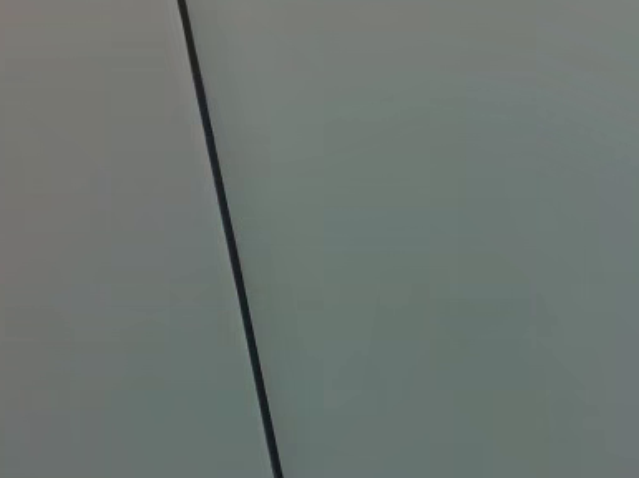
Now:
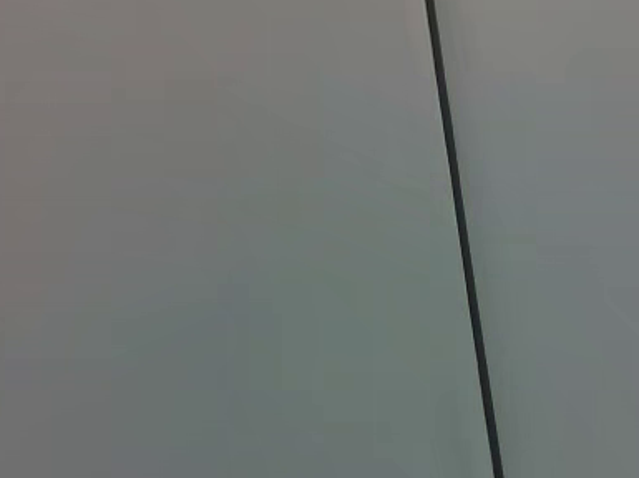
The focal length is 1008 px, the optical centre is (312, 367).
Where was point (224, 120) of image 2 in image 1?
[3, 262]
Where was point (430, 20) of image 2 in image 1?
[210, 154]
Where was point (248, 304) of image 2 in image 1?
[36, 450]
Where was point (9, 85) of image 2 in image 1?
out of view
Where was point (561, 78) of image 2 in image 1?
[339, 206]
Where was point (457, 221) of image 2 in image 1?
[249, 350]
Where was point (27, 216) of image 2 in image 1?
out of view
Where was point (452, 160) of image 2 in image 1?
[240, 289]
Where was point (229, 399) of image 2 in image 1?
out of view
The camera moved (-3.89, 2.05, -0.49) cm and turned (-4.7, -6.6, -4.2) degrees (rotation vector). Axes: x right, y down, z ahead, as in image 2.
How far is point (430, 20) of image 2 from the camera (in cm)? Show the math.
In image 1: (210, 154)
Lens distortion: small
Corrected for the turn = (210, 154) rotated by (4.7, 6.6, 4.2) degrees = (345, 64)
Parallax in x = 345 - 430 = -85 px
Pixels from centre = 345 - 312 = 33 px
Depth = (focal length * move right - pixels from centre * move ahead) / parallax = (1008 * (-3.89) - 33 * (-0.49)) / (-85) = (-3921.12 - (-16.17)) / (-85) = -3904.95 / (-85) = 45.9 cm
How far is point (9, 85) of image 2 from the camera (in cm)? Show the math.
In image 1: out of view, so can't triangulate
Depth by eye: about 45.8 cm
